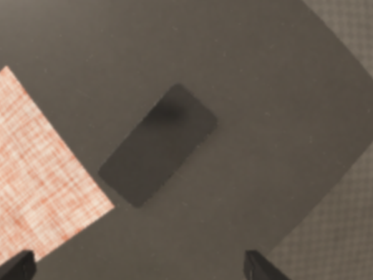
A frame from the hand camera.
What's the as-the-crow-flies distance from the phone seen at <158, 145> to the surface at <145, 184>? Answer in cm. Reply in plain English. Roughly 5.2 cm in a straight line.
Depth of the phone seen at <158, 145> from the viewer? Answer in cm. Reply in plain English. Close to 44.4 cm.
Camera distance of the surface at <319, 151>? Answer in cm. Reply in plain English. Roughly 46.7 cm from the viewpoint.
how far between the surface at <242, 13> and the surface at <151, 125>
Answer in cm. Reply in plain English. Around 17.3 cm.
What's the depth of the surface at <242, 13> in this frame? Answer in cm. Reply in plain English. Roughly 43.3 cm.
